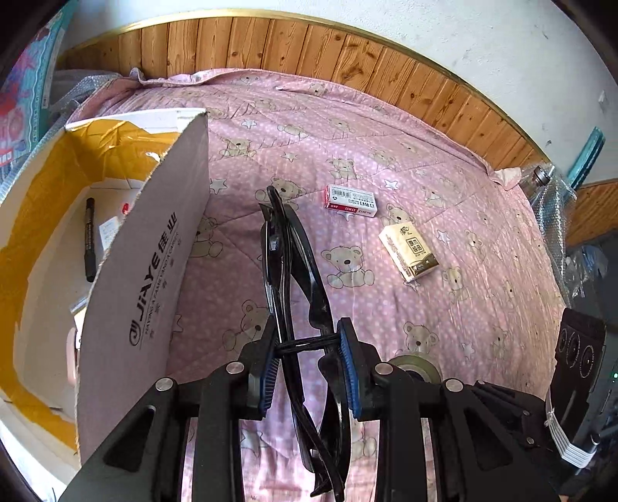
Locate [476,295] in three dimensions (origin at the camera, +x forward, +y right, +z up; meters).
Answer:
(0.302, 0.263, -0.053)

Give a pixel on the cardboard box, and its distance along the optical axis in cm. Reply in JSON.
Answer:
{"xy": [143, 294], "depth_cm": 12.7}

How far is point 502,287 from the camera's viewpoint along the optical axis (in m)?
0.33

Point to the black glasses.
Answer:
(294,278)

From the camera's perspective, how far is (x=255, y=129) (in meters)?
0.37

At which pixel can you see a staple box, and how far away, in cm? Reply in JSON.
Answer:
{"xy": [350, 201], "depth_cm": 30.7}

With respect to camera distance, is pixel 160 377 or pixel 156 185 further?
pixel 160 377

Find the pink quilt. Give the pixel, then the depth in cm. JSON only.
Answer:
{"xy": [444, 309], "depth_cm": 27.4}

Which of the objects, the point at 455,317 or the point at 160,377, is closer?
the point at 160,377

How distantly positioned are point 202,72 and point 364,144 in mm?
460

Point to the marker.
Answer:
(90, 239)

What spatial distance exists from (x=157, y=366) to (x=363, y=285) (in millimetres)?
223

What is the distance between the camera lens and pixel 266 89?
18.25 inches

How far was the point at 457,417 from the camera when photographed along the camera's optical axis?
0.05 meters

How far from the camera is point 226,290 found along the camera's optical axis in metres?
0.22

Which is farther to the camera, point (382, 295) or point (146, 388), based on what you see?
point (382, 295)

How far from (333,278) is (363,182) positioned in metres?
0.19

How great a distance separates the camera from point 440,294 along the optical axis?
0.932 ft

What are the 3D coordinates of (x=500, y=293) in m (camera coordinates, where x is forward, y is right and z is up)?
(0.322, 0.345, -0.056)

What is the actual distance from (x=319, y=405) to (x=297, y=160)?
0.33 meters

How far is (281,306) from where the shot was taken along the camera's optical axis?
12.0 centimetres

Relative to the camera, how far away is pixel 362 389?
72 millimetres
